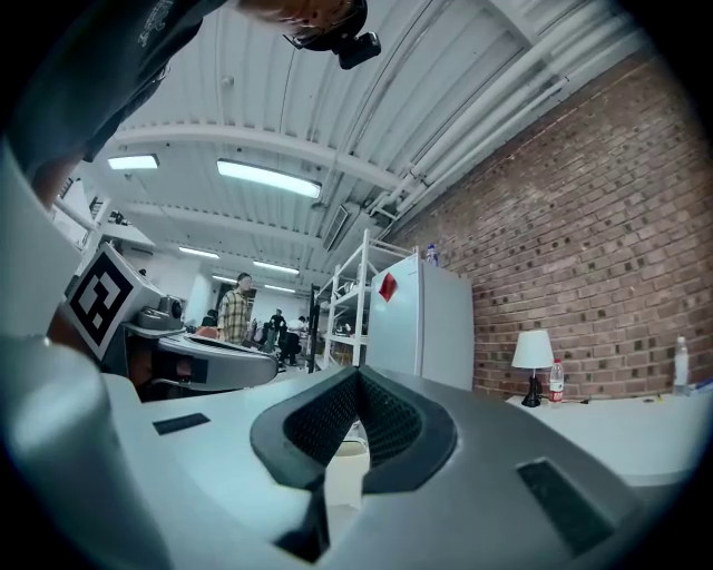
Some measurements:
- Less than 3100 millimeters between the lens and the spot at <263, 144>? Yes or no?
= yes
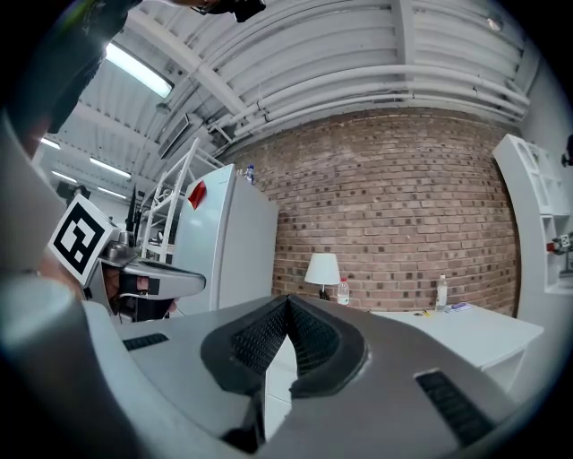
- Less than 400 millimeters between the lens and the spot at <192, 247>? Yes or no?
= no
